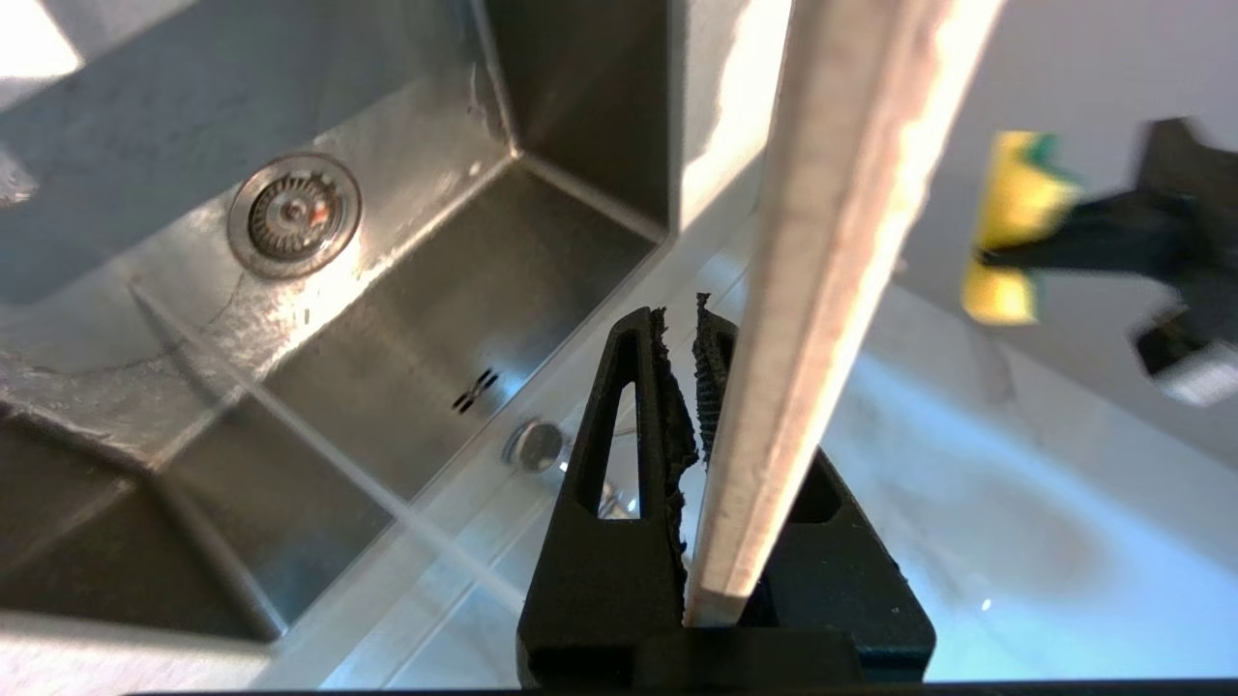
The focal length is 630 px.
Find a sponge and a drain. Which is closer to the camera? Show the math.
Sponge: pixel (1033, 191), depth ≈ 26.0 cm
Drain: pixel (294, 216), depth ≈ 52.4 cm
Depths: 26.0 < 52.4
Closer to the camera: sponge
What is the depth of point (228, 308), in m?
0.519
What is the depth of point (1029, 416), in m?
0.642
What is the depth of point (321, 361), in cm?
58.6
